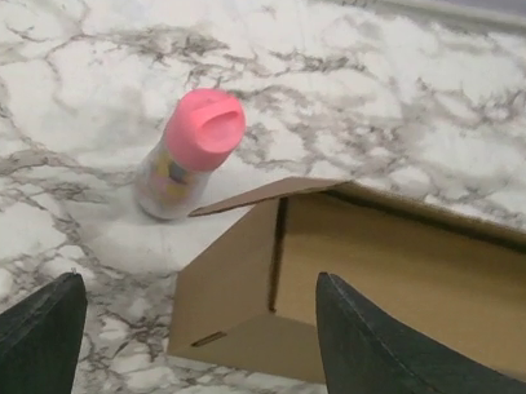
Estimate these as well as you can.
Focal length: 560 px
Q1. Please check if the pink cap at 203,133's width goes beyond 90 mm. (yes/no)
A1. no

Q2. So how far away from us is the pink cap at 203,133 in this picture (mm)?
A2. approximately 314 mm

